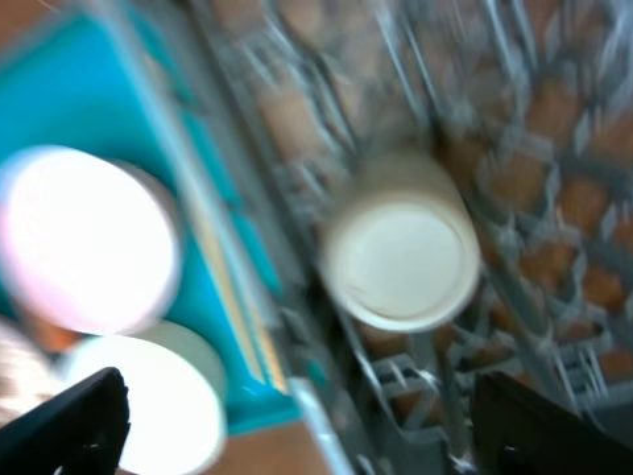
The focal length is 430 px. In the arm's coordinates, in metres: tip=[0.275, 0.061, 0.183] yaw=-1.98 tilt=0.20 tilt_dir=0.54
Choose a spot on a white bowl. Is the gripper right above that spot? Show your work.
White bowl: pixel (401, 263)
Going straight down, the gripper lands at: (331, 267)
Gap right in the picture ≈ 0.026 m
Gap up in the picture ≈ 0.004 m
Picture right, in the arm's axes = (cos(yaw), sin(yaw)) = (cos(-1.98), sin(-1.98)) = (-0.398, -0.917)
Picture up, in the arm's axes = (-sin(yaw), cos(yaw)) = (0.917, -0.398)
Move = gap right · picture right + gap up · picture up = 0.026 · (-0.398, -0.917) + 0.004 · (0.917, -0.398) = (-0.007, -0.025) m
New position = tip + move = (0.275, 0.061) + (-0.007, -0.025) = (0.268, 0.036) m
Length of the move = √((-0.007)² + (-0.025)²) = 0.026 m
Lined up (within 0.02 m)? 0.026 ≥ 0.02, so no
